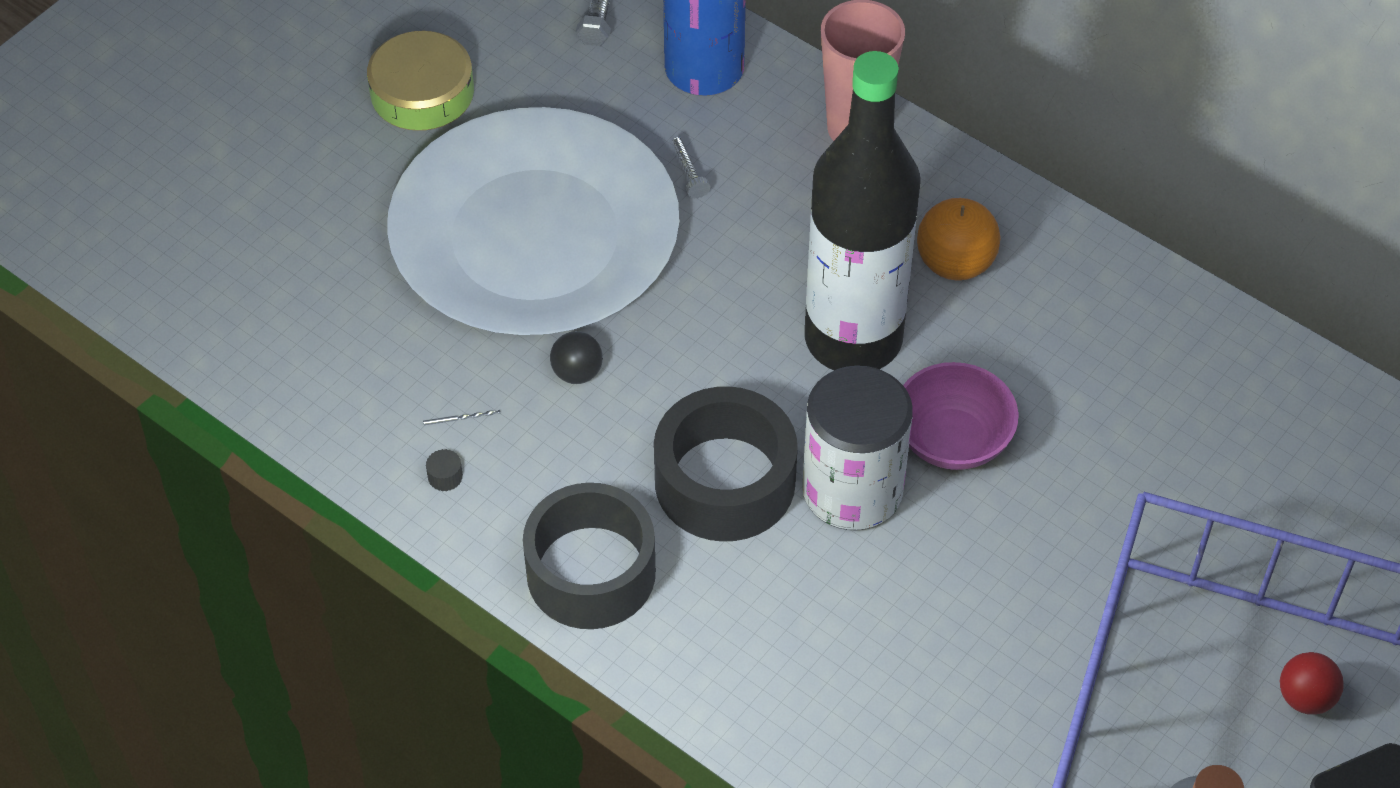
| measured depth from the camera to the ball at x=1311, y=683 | 1.7 metres. |
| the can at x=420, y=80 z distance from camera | 2.0 metres. |
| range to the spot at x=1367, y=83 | 2.0 metres. |
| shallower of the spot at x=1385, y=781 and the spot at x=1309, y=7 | The spot at x=1385, y=781. |
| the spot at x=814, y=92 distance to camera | 2.1 metres. |
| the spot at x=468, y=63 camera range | 2.0 metres. |
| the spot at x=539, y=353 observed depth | 1.9 metres. |
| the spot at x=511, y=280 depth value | 1.9 metres. |
